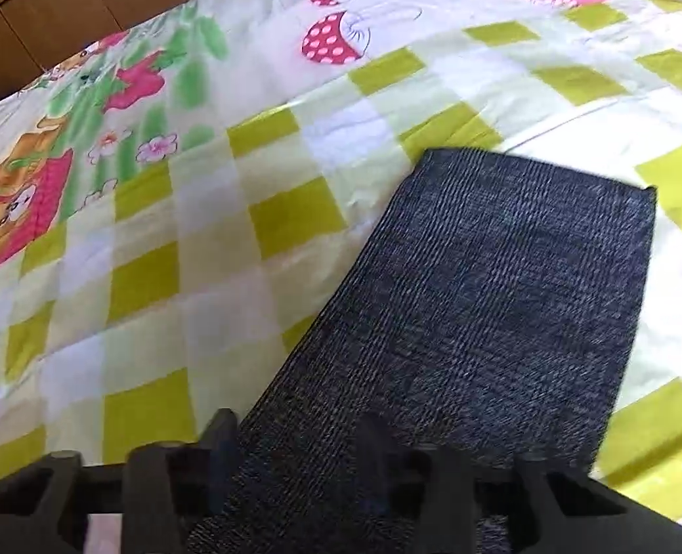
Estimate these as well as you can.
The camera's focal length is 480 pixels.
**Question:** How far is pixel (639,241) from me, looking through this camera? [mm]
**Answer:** Around 211 millimetres.

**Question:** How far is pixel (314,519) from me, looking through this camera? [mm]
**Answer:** Around 187 millimetres.

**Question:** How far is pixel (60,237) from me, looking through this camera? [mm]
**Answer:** Around 385 millimetres.

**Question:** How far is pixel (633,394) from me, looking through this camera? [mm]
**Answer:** Around 173 millimetres.

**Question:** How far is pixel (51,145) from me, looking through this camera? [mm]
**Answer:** Around 556 millimetres.

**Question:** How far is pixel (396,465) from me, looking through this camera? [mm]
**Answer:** Around 89 millimetres.

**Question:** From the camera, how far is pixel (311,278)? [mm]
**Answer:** Around 270 millimetres.

